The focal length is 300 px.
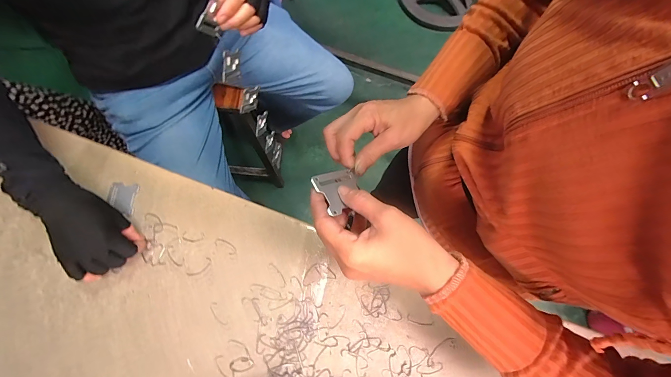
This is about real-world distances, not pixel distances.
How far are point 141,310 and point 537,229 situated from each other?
0.49 m

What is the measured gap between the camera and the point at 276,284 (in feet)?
1.46

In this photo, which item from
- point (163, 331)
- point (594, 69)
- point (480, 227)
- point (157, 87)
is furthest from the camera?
point (157, 87)

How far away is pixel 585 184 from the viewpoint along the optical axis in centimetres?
17.6

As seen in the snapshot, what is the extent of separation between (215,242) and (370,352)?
10.91 inches

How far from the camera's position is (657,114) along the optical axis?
142 millimetres

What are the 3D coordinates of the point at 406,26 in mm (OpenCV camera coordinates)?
(393, -900, 1675)

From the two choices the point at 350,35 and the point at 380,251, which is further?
the point at 350,35

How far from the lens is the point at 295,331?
42.7cm

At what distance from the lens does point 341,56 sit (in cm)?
114.2

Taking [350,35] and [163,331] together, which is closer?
[163,331]

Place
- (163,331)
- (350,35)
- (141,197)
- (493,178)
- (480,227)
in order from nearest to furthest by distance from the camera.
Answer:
(493,178), (480,227), (163,331), (141,197), (350,35)

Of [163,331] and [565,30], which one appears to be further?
[163,331]

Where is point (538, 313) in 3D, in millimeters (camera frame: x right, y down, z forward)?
(166, 102, 247)

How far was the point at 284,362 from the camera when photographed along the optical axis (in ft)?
1.37

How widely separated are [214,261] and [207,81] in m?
0.38

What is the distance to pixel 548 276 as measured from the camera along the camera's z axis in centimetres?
26.7

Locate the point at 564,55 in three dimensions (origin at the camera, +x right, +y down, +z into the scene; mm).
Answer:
(140, -81, 184)

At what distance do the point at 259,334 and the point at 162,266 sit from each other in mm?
176

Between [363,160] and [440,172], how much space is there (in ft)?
0.44

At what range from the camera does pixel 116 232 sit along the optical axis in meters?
0.40

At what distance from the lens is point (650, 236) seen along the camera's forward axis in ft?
0.52

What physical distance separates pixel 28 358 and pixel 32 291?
9.0cm
